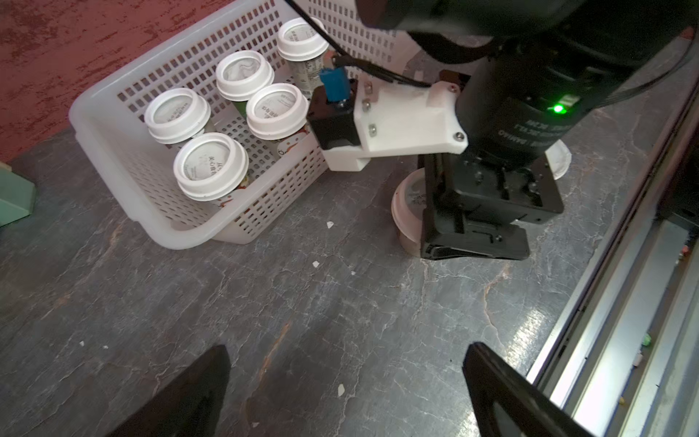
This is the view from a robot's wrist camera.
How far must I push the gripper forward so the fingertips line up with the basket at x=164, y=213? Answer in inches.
~5.0 inches
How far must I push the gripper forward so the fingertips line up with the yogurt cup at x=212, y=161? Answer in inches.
~7.7 inches
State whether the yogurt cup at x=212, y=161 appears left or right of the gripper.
left
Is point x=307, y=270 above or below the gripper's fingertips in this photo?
above
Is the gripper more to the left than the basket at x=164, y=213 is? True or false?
false
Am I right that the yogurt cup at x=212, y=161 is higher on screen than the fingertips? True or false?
true
